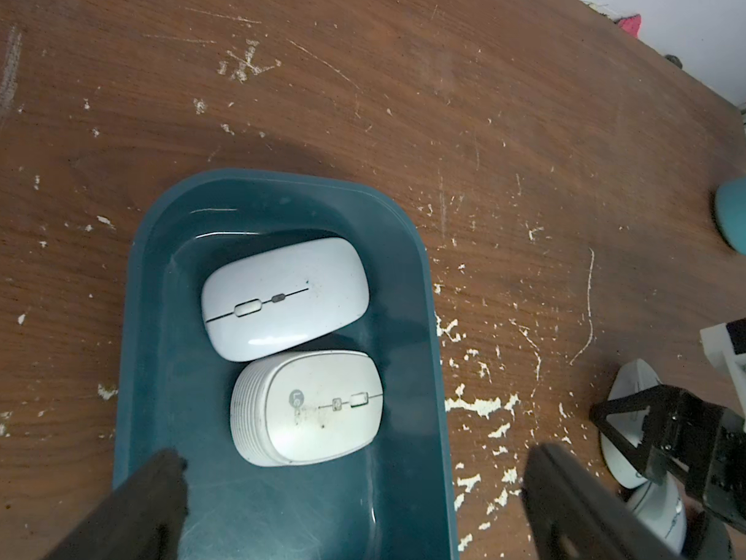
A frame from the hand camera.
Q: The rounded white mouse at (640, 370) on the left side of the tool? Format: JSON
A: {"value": false}
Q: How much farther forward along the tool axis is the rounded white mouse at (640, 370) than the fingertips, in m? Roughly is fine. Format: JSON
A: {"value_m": 0.23}
